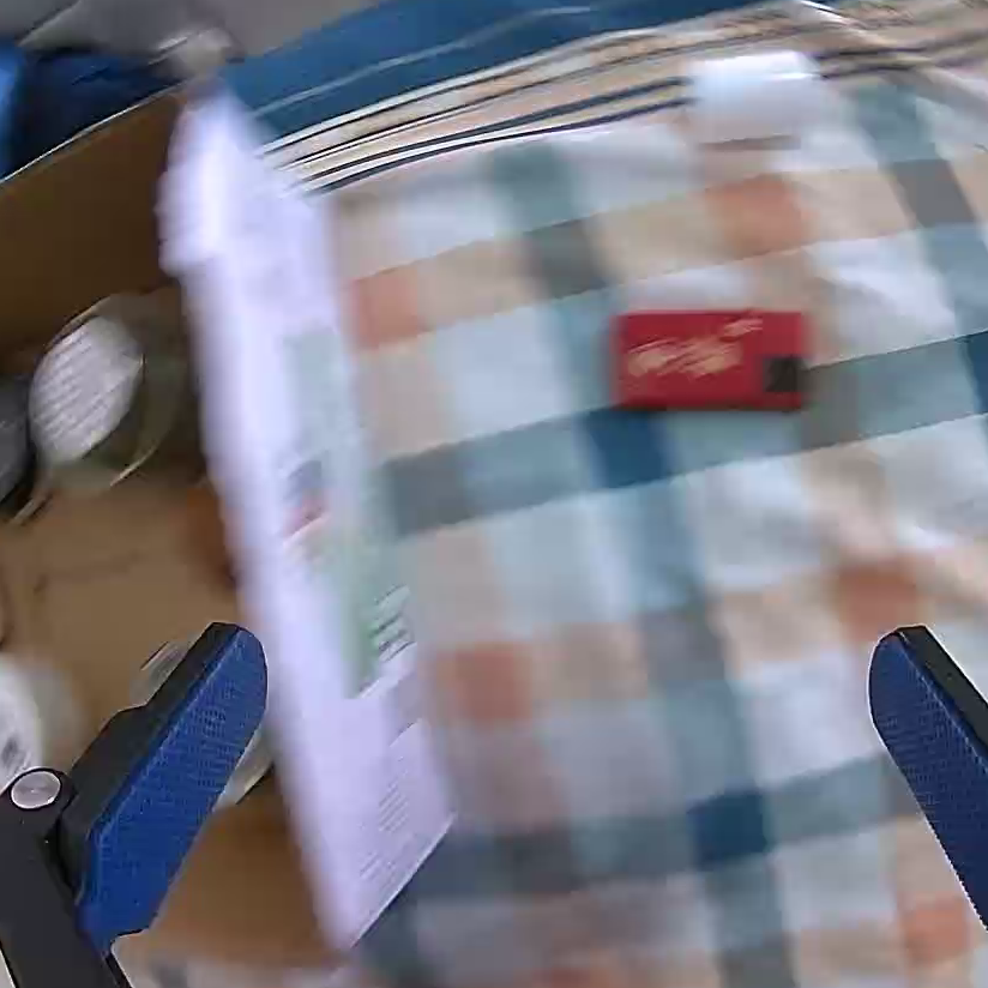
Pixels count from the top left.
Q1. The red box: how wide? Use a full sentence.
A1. The real-world width of the red box is close to 0.036m.

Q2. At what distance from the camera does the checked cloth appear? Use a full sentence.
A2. The camera is separated from the checked cloth by 0.239m.

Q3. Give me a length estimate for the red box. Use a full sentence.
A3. End to end, the red box spans about 0.069m.

